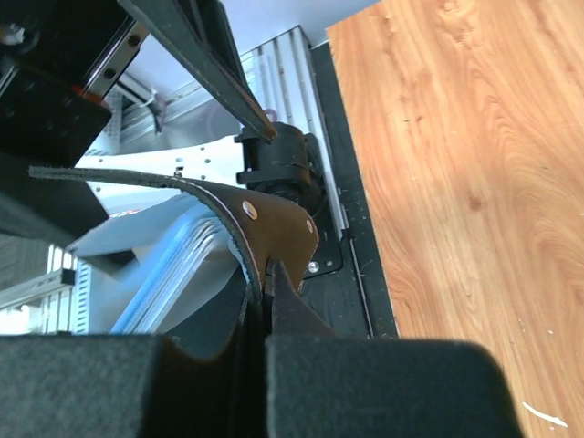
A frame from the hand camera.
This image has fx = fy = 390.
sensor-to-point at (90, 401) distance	3 centimeters
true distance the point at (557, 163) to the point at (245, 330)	44 centimeters
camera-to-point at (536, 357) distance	37 centimeters
